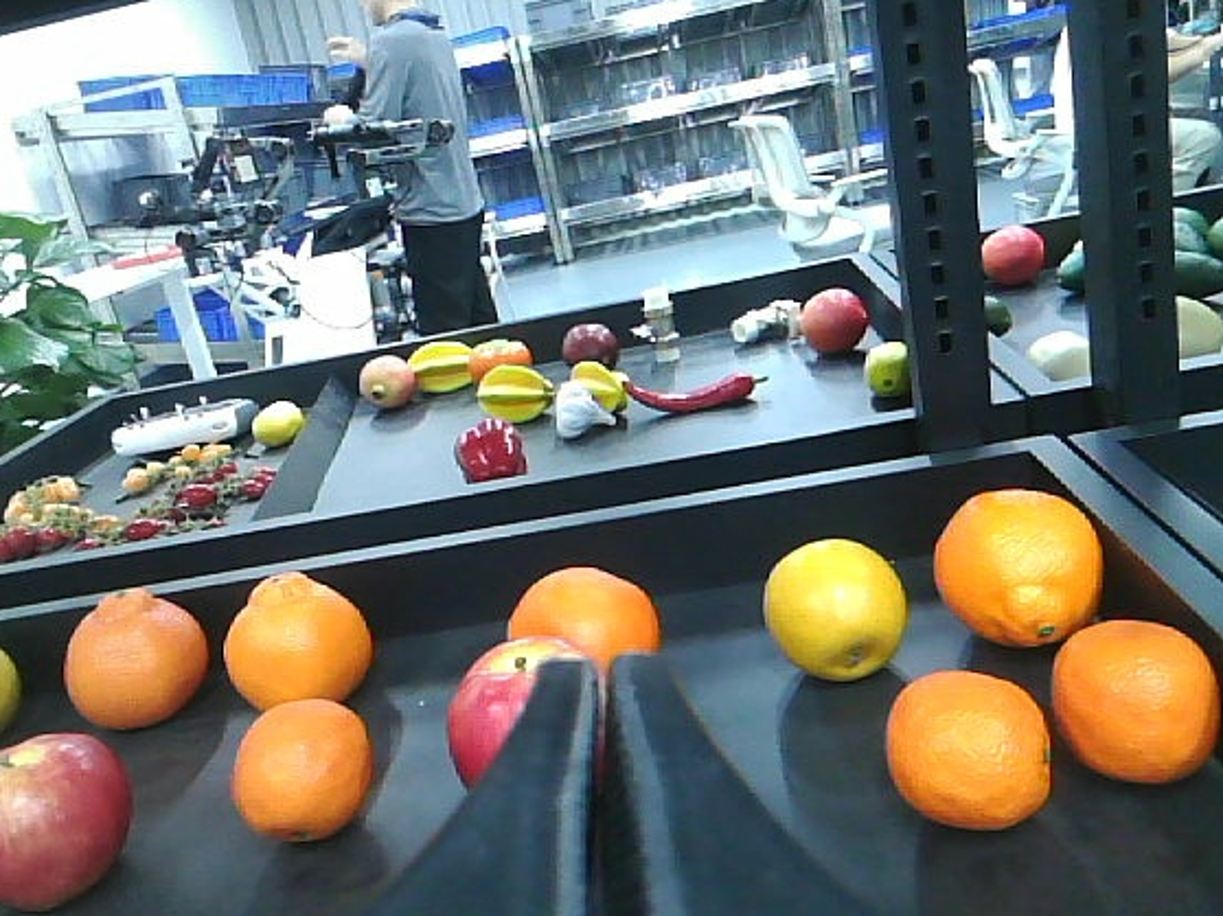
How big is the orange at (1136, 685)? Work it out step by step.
True size ≈ 7.4 cm
Endpoints: (1136, 621), (1136, 781)
Apparent size = 781 - 621 = 160 px
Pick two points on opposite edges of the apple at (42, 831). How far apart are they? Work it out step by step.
True size ≈ 9.0 cm
Endpoints: (2, 751), (73, 894)
Apparent size = √((73 - 2)² + (894 - 751)²) = 160 px
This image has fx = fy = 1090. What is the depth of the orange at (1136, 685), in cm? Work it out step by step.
Distance = focal length · true size / apparent size = 1090 · 7.4 / 160 = 50.4 cm
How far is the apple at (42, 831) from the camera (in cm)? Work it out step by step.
Distance = focal length · true size / apparent size = 1090 · 9.0 / 160 = 61.3 cm
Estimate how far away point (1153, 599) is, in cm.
58.9
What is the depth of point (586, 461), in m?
1.165
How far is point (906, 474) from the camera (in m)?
0.783
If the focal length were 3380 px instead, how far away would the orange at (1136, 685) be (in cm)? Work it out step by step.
Distance = focal length · true size / apparent size = 3380 · 7.4 / 160 = 156.3 cm
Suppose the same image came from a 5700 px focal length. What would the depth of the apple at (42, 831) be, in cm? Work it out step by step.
Distance = focal length · true size / apparent size = 5700 · 9.0 / 160 = 320.6 cm
